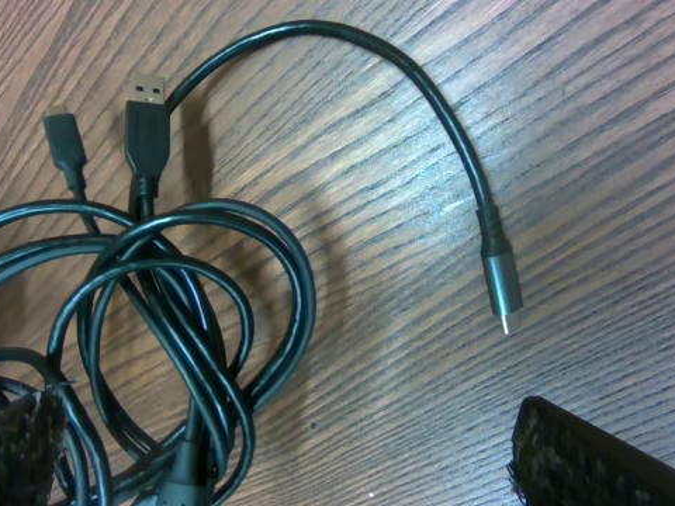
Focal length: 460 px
The depth at the spot at (550,94) is 0.15 m.
From the spot at (550,94) to the spot at (665,295) it is 0.07 m.
The spot at (665,295) lies at roughly 0.15 m from the camera.
The distance from the camera to the spot at (589,138) comes out to 0.15 m.
Weighing the spot at (456,69) against the spot at (200,59) for camera distance, the nearer is the spot at (456,69).
